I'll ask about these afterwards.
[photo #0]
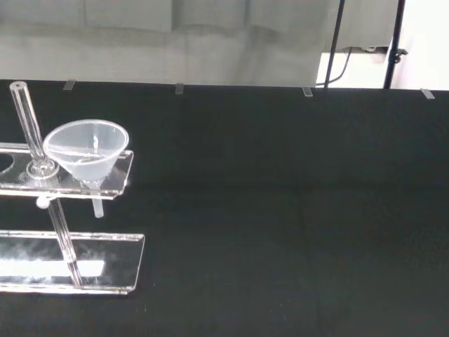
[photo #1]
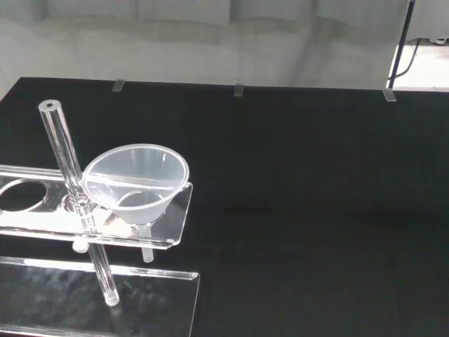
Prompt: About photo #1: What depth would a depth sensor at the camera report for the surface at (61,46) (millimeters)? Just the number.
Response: 1287

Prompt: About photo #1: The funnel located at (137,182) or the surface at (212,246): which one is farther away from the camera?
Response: surface at (212,246)

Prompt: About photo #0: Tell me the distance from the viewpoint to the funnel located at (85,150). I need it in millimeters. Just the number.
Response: 516

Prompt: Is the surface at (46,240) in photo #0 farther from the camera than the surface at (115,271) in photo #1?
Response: Yes.

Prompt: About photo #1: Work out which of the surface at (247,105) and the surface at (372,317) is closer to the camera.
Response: surface at (372,317)

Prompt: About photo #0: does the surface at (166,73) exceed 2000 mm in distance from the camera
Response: No.

